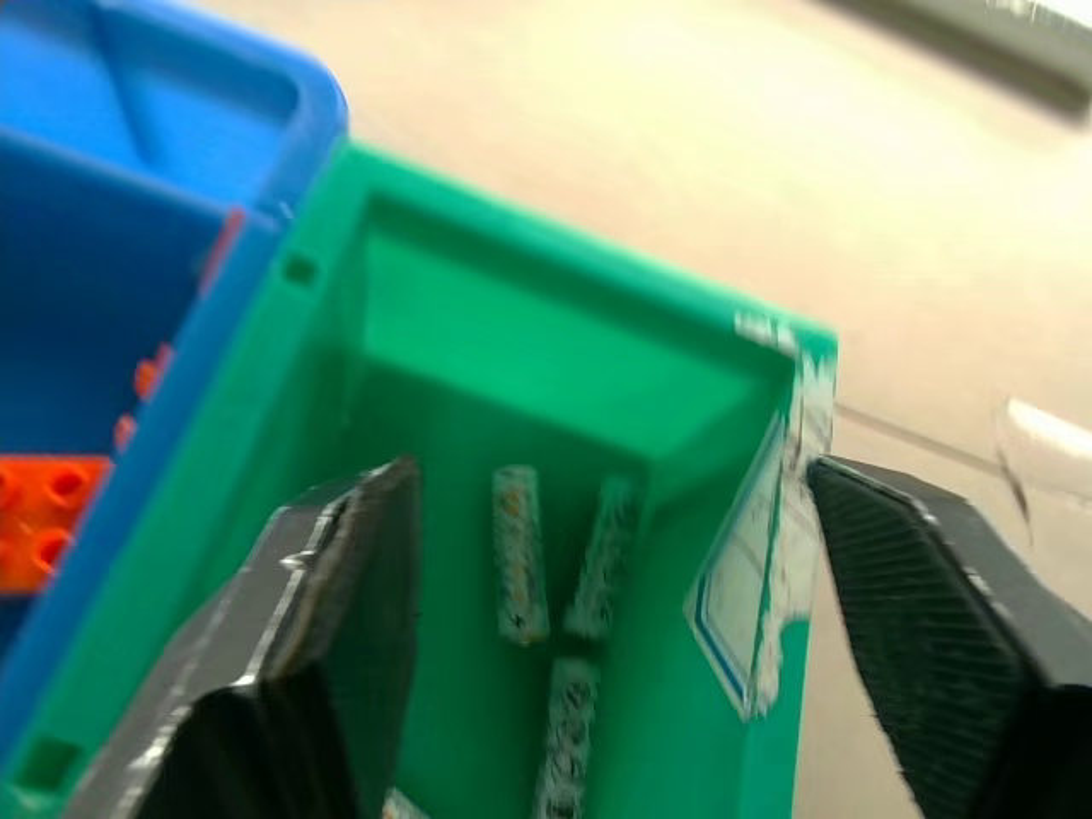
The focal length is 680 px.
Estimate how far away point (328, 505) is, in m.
0.07
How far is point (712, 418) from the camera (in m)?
0.17
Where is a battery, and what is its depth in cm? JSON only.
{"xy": [517, 533], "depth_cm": 18.6}
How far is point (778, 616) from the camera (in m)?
0.12
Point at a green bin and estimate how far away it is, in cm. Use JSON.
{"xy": [430, 376], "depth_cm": 19.3}
